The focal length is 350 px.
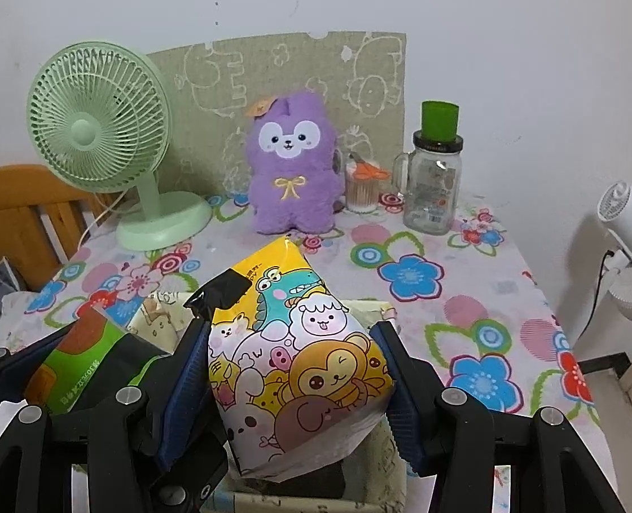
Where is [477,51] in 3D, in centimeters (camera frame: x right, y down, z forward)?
(27.4, -33.2, 45.5)

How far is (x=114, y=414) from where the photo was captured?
65 mm

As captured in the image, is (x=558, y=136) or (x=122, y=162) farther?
(x=558, y=136)

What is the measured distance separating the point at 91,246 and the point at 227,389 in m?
0.547

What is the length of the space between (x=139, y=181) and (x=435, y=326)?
419 mm

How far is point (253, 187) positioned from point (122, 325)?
0.878 feet

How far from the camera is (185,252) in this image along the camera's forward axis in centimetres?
48.5

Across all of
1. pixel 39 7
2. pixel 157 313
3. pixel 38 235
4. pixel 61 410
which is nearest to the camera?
pixel 61 410

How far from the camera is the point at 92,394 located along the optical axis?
0.319ft

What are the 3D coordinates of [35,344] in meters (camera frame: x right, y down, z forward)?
(-0.111, 0.037, 0.102)

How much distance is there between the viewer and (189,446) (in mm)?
82

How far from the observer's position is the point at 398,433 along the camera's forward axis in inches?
3.32

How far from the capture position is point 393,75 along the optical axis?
0.497 metres

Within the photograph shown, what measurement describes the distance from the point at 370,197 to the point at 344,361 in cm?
47.2

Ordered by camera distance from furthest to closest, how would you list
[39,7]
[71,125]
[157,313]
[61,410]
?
1. [39,7]
2. [71,125]
3. [157,313]
4. [61,410]

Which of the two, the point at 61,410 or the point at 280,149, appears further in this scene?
the point at 280,149

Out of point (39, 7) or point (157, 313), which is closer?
point (157, 313)

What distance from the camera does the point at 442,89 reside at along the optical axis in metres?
0.502

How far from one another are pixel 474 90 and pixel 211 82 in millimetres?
448

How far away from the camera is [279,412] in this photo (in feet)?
0.281

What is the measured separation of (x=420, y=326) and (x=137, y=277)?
1.213ft

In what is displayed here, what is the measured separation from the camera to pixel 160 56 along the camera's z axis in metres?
0.482

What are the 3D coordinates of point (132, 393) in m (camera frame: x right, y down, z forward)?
(-0.045, 0.035, 0.073)
